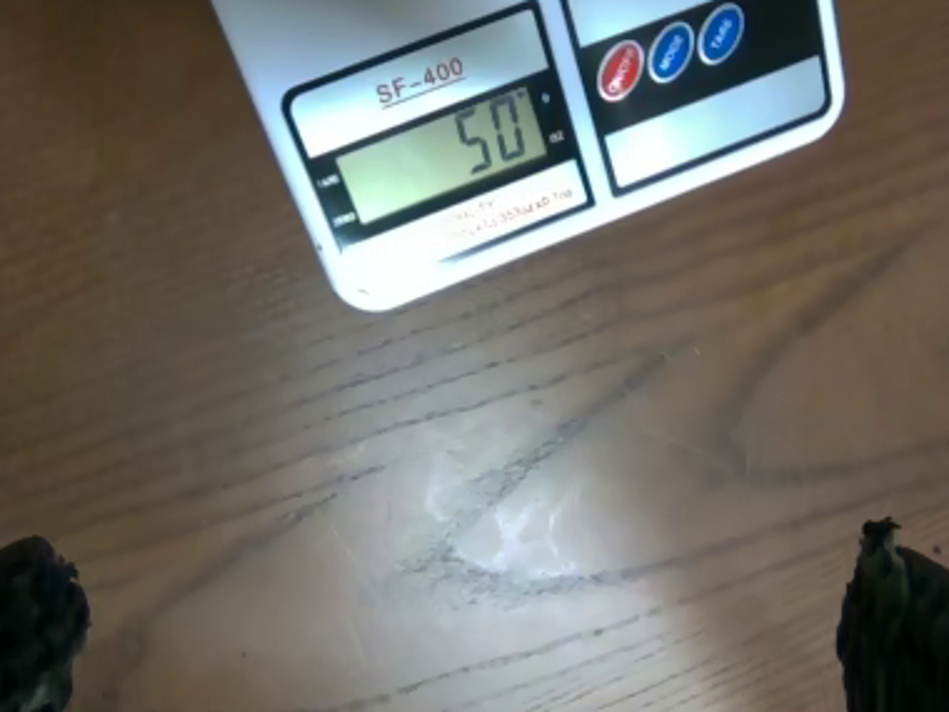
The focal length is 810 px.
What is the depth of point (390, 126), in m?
0.202
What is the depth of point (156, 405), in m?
0.227
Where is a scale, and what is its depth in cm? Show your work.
Location: (515, 81)
Edges: (253, 99), (839, 63)
Size in the image = sqrt((839 - 253)**2 + (99 - 63)**2) = 587 px
Physical size ~ 15.5 cm
Depth = focal length * physical size / size in the image = 810 * 15.5 / 587 = 21.4 cm
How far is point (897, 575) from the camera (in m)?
0.088
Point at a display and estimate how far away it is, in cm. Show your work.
Location: (480, 141)
Edges: (347, 191), (539, 119)
Size in the image = sqrt((539 - 347)**2 + (191 - 119)**2) = 205 px
Physical size ~ 5.2 cm
Depth = focal length * physical size / size in the image = 810 * 5.2 / 205 = 20.5 cm
